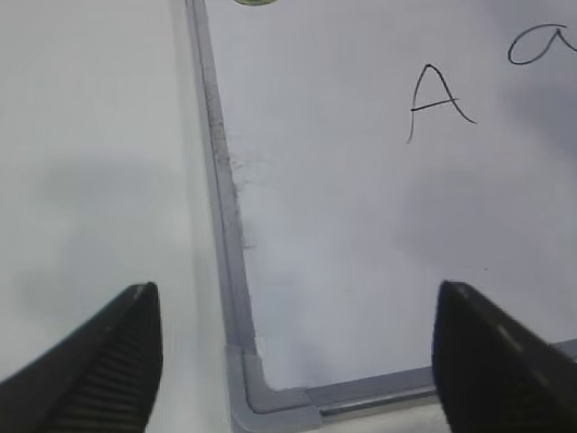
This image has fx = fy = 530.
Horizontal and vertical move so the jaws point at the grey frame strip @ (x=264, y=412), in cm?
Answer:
left 1.6, down 14.3
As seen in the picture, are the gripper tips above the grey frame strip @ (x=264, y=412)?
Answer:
yes
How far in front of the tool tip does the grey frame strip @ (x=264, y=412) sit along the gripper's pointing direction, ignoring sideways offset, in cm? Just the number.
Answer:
11.9
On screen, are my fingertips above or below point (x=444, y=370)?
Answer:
above
